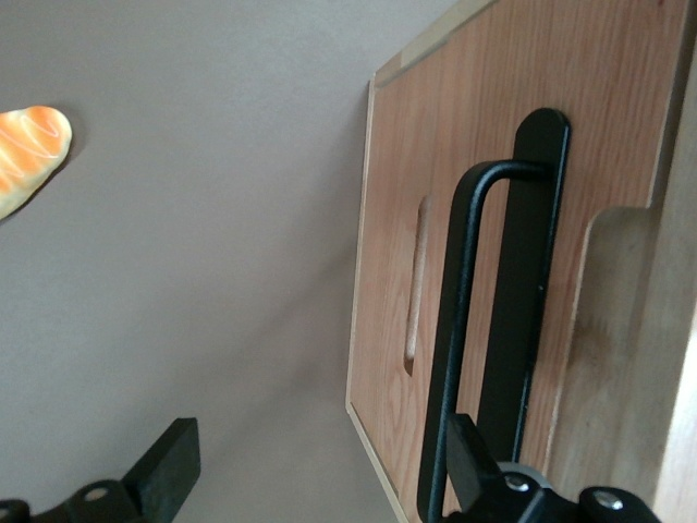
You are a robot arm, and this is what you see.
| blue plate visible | No |
